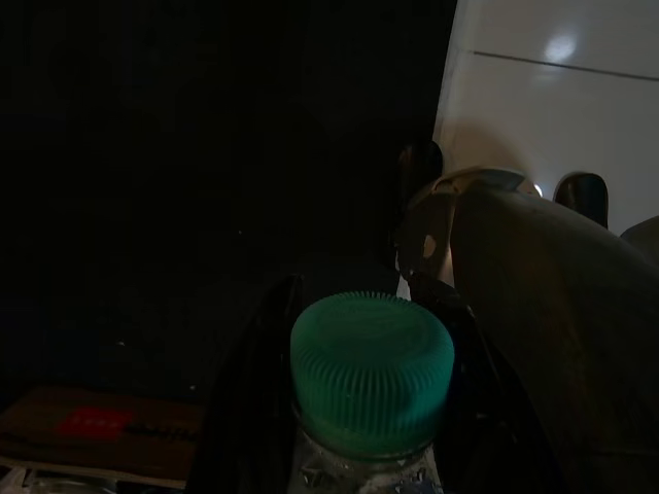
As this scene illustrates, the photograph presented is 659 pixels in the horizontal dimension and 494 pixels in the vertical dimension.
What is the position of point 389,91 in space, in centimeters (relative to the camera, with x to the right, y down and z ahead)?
(8.1, -22.1, 59.9)

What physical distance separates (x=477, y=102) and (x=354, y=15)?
0.21m

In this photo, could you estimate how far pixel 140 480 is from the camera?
0.58 m

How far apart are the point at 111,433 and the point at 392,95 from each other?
0.66m

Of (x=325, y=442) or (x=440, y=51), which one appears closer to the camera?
(x=325, y=442)

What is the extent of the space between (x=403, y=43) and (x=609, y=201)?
38.7cm

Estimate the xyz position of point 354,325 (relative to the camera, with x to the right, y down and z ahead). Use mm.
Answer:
(4, 14, 72)

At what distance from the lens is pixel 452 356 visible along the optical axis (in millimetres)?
70

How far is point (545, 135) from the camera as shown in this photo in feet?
2.03

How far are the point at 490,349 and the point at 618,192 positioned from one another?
2.289ft

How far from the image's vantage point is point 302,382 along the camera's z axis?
68mm

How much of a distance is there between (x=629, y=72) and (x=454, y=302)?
2.266 feet

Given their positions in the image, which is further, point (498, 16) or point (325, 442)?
point (498, 16)

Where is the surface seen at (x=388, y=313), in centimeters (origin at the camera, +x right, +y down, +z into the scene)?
(1.0, 1.2, 7.5)

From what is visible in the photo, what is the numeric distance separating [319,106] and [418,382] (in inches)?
22.77

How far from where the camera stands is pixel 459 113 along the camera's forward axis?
0.62 meters

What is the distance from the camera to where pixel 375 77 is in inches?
23.43

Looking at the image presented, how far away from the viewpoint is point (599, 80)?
598 mm

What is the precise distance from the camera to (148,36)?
0.58 metres

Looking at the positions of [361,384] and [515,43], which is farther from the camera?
[515,43]

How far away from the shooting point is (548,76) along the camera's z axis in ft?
1.97
